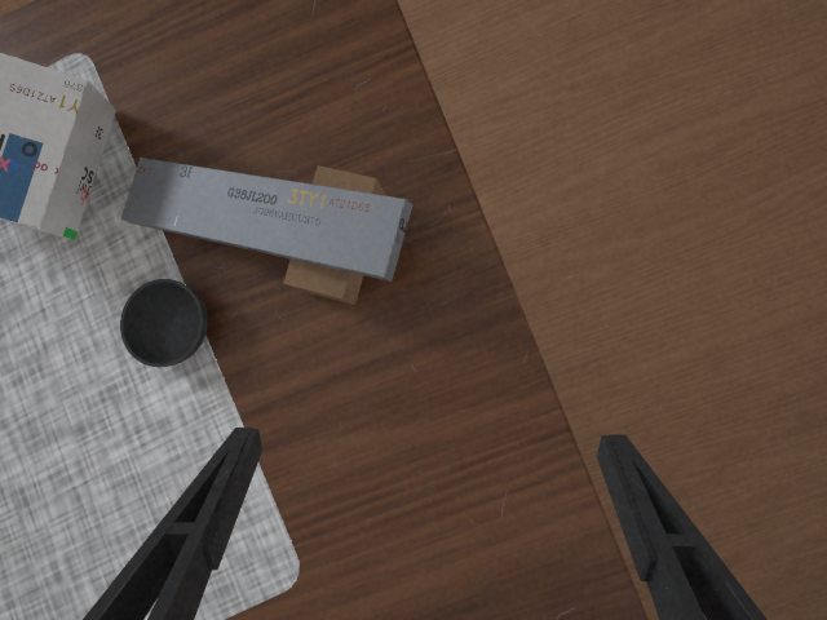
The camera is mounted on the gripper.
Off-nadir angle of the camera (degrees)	10°
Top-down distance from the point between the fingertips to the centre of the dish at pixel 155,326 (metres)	0.188 metres
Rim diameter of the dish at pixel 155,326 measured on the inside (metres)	0.050 metres
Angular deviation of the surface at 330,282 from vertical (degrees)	90°
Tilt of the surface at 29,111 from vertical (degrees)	72°
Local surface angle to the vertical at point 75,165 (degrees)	18°
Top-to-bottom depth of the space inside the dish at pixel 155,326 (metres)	0.011 metres
